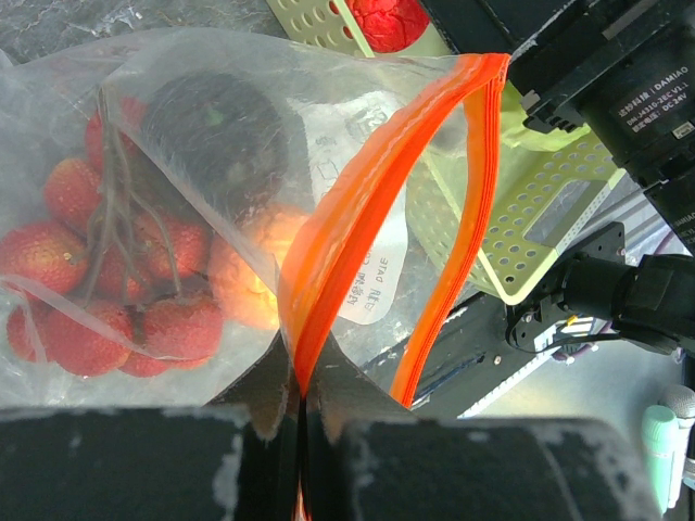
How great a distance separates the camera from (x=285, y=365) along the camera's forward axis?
0.328ft

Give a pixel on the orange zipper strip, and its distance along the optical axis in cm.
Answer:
(354,207), 10.0 cm

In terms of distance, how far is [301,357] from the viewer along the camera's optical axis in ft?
0.334

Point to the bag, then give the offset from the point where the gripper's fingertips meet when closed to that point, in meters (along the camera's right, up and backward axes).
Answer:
[8,142], offset (-0.167, 0.082, -0.087)

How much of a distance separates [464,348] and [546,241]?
0.141m

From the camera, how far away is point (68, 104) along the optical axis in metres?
0.245

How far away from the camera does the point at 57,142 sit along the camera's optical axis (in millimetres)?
246

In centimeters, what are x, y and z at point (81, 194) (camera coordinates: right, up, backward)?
(-14.8, 3.7, -25.0)

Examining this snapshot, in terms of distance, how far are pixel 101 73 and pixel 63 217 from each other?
0.083 metres

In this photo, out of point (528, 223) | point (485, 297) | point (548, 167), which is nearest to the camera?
point (528, 223)

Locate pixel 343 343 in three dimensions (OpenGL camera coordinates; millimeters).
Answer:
(-4, -69, -393)

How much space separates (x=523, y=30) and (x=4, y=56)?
0.260 meters

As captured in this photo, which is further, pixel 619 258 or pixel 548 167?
pixel 619 258

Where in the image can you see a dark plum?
(214, 135)

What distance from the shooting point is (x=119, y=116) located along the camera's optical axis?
0.817 feet

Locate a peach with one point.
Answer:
[262,272]

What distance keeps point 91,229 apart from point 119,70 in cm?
9.1

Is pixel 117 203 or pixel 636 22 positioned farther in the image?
pixel 117 203

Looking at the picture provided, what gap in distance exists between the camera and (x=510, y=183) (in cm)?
44.6

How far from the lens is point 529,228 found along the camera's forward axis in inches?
15.98

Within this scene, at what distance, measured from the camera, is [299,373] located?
95 millimetres
